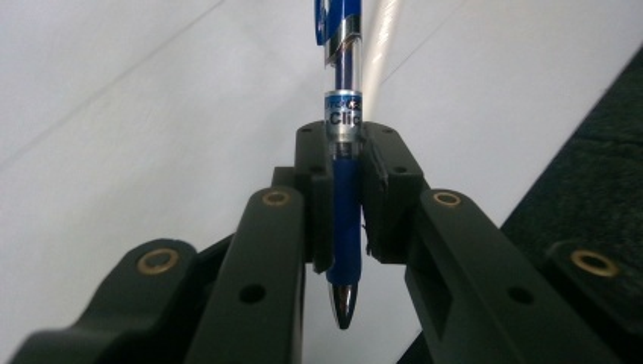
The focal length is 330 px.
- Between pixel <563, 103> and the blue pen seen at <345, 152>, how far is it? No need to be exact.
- 19 cm
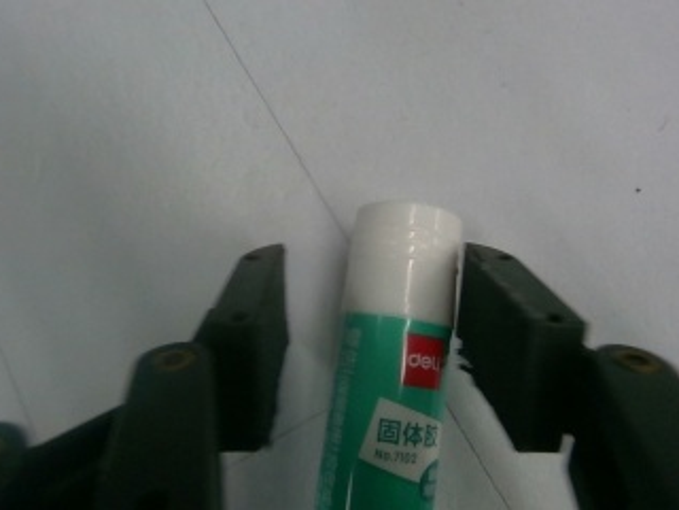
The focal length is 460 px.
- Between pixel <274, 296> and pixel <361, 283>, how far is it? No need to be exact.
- 2 cm
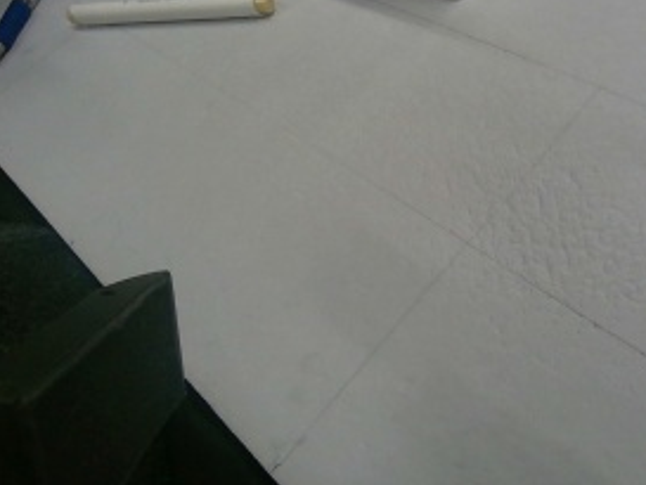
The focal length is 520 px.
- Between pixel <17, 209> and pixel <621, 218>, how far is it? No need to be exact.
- 31 cm
